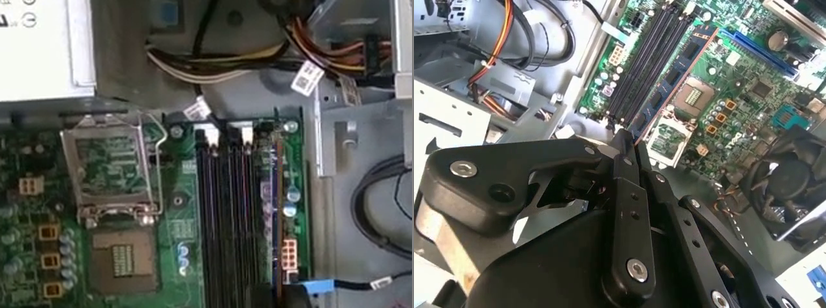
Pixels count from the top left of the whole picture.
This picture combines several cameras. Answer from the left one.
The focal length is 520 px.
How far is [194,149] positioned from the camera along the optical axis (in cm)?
32.5

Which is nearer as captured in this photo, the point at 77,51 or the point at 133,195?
the point at 77,51

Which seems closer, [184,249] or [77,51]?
[77,51]

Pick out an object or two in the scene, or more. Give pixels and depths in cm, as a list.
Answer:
- CPU socket (126, 261): 33.2 cm

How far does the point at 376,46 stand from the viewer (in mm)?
294

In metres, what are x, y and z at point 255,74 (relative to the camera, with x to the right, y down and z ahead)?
(0.032, -0.052, 0.332)

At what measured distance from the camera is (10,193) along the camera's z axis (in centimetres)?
32.9

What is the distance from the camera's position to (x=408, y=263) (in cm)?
33.6

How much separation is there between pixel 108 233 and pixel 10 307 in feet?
0.262

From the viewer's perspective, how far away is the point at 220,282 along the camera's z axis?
32.6 centimetres

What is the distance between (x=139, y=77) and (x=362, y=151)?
15.6cm

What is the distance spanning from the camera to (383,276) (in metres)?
0.339

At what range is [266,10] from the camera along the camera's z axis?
0.330 meters

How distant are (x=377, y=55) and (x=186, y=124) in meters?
0.122

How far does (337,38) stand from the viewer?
0.303m

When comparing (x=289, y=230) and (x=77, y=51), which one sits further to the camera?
(x=289, y=230)

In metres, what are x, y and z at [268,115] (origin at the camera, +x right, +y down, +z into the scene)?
(0.041, -0.025, 0.333)

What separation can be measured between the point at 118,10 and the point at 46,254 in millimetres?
168
